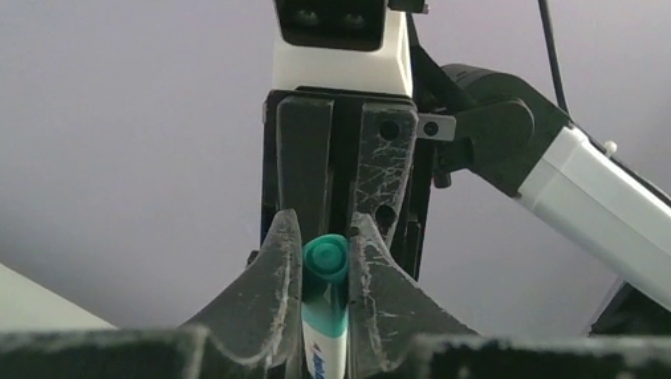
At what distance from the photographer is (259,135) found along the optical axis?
69.0 cm

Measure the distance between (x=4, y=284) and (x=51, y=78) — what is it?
0.254 m

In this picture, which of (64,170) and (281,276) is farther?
(64,170)

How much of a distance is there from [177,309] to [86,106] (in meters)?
0.277

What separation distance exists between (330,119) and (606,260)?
23.9cm

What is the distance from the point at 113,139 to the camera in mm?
699

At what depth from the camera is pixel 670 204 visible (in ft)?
1.188

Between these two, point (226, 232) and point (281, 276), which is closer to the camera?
point (281, 276)

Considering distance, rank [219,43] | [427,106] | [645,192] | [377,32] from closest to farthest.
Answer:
1. [377,32]
2. [427,106]
3. [645,192]
4. [219,43]

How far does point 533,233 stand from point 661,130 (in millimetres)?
189

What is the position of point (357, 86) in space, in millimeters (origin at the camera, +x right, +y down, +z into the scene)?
(8, -40, 221)

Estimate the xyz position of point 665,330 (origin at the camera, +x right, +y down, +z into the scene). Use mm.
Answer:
(229, 98, 398)

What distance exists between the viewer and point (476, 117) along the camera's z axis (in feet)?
0.970

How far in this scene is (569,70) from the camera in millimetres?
653

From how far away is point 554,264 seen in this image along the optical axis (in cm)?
69.9

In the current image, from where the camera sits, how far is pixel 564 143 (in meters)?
0.320

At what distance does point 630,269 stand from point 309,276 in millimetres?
324

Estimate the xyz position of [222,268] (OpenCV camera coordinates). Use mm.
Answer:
(-143, 98, 721)

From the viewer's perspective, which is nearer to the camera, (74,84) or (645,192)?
(645,192)

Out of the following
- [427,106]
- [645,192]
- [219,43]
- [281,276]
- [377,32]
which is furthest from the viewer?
[219,43]

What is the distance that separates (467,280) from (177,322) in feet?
1.213

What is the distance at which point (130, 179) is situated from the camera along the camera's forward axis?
27.82 inches

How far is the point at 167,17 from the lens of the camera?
2.200ft
